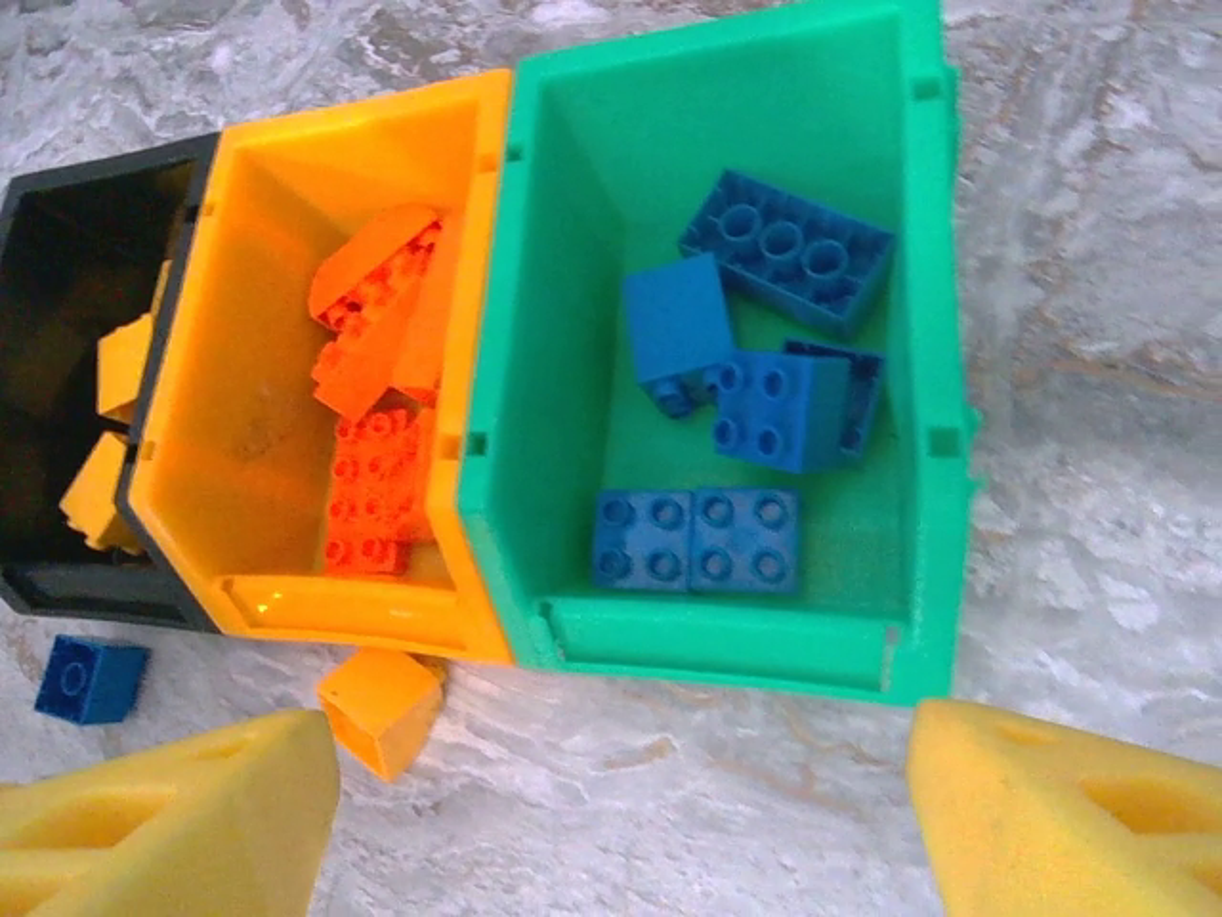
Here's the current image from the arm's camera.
1. Say the depth of the orange-yellow bin. Measure in inches. Number only.
10.2
2. Roughly how long would you say the orange-yellow bin is? Measure in inches. Number only.
7.0
